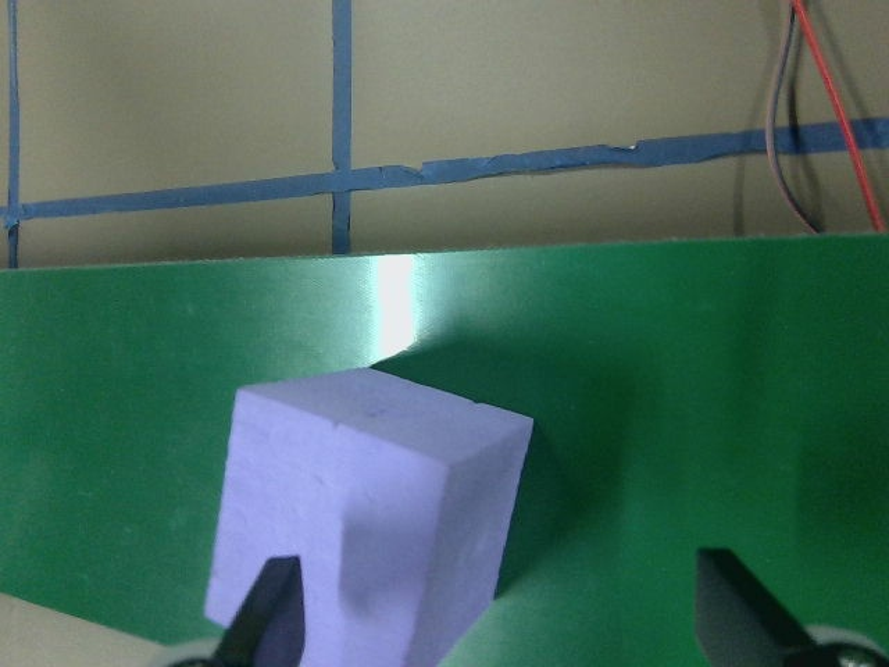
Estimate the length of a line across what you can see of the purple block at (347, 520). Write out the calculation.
Physical size ≈ 8.0 cm
Edges: (224, 492), (501, 555)
Apparent size = √((501 − 224)² + (555 − 492)²) = 284 px
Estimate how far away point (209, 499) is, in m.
0.24
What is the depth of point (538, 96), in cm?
25.6
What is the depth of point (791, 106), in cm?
21.9
